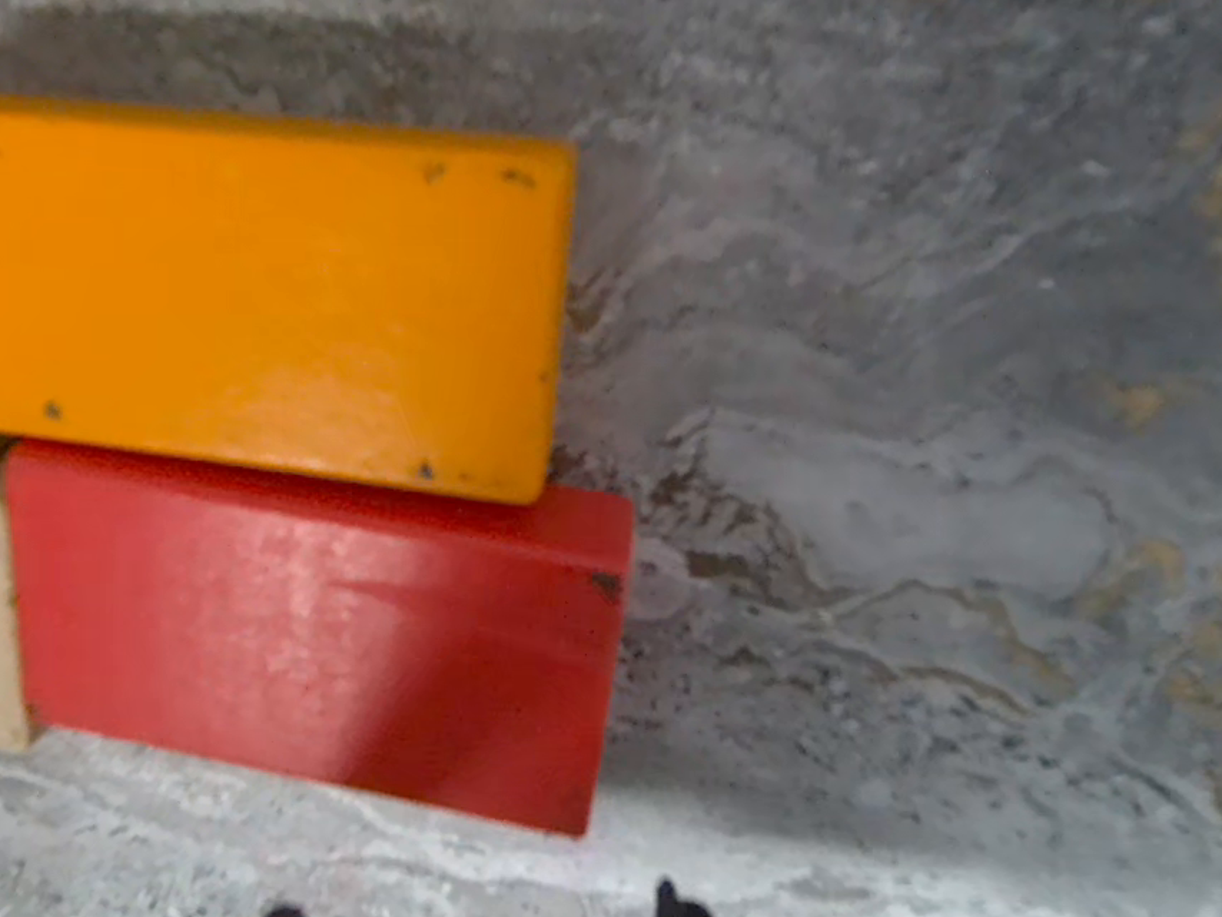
[request] Judging by the image, how wide do you think the red block @ (378, 640) is? Report lengths in centimeters. Return JSON.
[reply] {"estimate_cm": 2.9}
[request] Before I go further, how long is the red block @ (378, 640)? Report lengths in centimeters. Return JSON.
[reply] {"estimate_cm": 5.9}
[request] How far into the scene is the red block @ (378, 640), counting from the camera? Report lengths in centimeters. Return JSON.
[reply] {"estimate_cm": 8.9}
